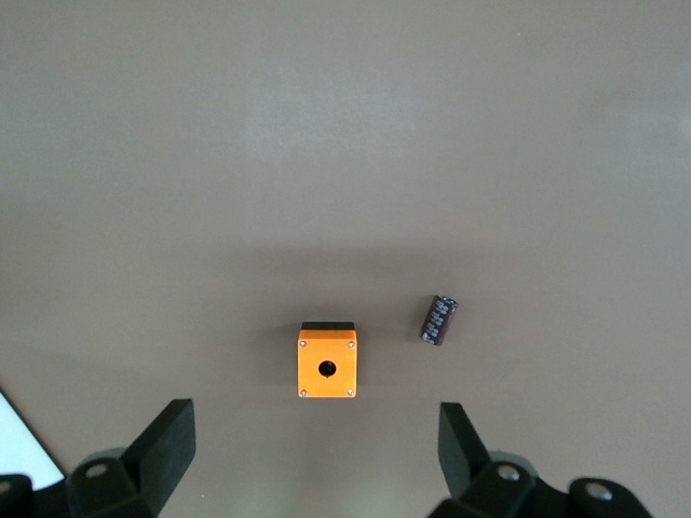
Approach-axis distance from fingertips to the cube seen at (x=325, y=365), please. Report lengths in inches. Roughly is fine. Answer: Estimated 14 in.
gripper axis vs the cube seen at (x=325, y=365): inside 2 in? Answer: No
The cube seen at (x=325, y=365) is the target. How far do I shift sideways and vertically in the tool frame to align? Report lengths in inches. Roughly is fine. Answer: It's 1 in left and 4 in down in the gripper's frame.
